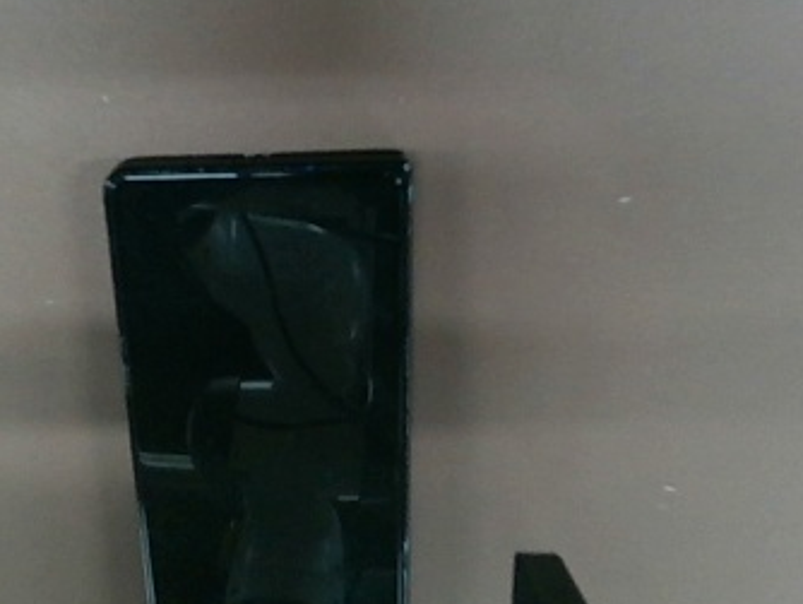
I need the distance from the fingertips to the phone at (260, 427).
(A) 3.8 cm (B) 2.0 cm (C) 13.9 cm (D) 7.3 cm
D
